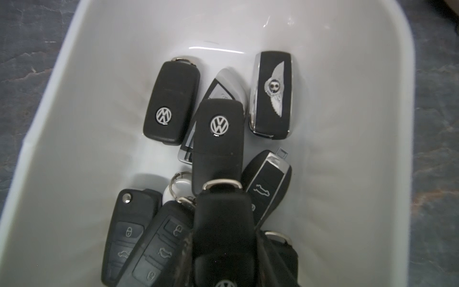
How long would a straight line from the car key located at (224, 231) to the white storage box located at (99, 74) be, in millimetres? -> around 105 millimetres
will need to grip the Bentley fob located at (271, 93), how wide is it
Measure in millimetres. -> around 31 millimetres
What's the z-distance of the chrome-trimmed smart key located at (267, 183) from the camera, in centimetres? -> around 10.9 centimetres
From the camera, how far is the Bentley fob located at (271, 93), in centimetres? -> around 11.9 centimetres
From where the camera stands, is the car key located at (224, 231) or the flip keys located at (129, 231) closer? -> the car key
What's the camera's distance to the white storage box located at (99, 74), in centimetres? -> around 9.1 centimetres
